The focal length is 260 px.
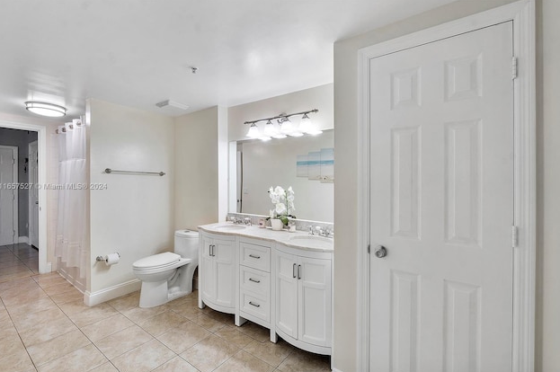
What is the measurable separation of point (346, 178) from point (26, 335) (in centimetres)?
300

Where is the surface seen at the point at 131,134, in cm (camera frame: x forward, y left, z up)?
(322, 181, 63)

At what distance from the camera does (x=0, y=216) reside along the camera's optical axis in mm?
5017

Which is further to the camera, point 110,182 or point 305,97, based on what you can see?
point 110,182

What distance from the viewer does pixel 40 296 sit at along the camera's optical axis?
9.94 feet

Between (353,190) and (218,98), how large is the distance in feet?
6.25

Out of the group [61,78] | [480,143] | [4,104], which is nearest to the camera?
[480,143]

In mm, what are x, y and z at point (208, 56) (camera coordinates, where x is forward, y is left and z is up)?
(1916, 515, 943)

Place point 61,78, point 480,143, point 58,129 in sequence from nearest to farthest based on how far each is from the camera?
point 480,143, point 61,78, point 58,129

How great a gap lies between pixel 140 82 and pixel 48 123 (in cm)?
248

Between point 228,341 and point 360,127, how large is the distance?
199cm

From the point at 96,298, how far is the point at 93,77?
90.2 inches

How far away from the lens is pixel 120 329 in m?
2.39

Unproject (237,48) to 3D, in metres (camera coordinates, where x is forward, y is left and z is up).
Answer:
(1.82, 0.29, 0.95)

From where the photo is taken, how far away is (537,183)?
1198 millimetres

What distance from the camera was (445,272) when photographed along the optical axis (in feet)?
4.53

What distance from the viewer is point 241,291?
2.36 meters

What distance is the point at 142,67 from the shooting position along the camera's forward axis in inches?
83.1

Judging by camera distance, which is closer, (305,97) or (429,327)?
(429,327)

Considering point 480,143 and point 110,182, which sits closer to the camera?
point 480,143

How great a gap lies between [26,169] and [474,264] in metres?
7.10

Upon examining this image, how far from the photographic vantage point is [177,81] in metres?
2.38

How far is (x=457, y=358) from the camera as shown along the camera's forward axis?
1.34 metres
